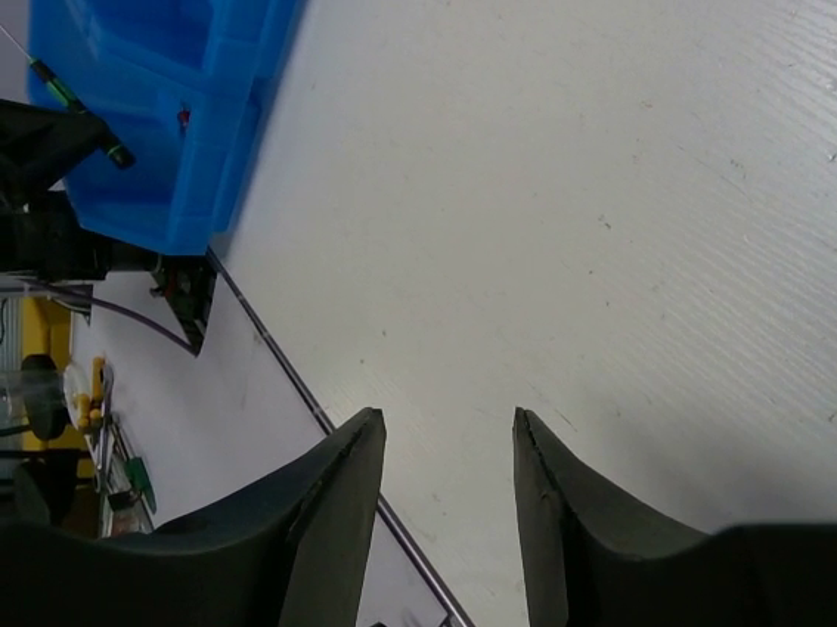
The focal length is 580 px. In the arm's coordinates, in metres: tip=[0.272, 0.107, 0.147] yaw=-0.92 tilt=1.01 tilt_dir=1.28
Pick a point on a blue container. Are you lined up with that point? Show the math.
Blue container: at (145, 61)
Going straight down, the gripper lands at: (677, 368)
Offset right in the image ≈ -0.339 m
Offset up in the image ≈ 0.182 m
Image right, in the arm's axes = (cos(yaw), sin(yaw)) = (cos(-0.92), sin(-0.92)) = (0.606, -0.796)
Image up, in the arm's axes = (-sin(yaw), cos(yaw)) = (0.796, 0.606)
Move = offset right * image right + offset up * image up = -0.339 * (0.606, -0.796) + 0.182 * (0.796, 0.606) = (-0.061, 0.380) m
New position = tip + move = (0.272, 0.107) + (-0.061, 0.380) = (0.211, 0.487) m
Distance to move = sqrt((-0.061)^2 + 0.380^2) = 0.385 m
Lined up (within 0.02 m)? 0.385 >= 0.02, so no
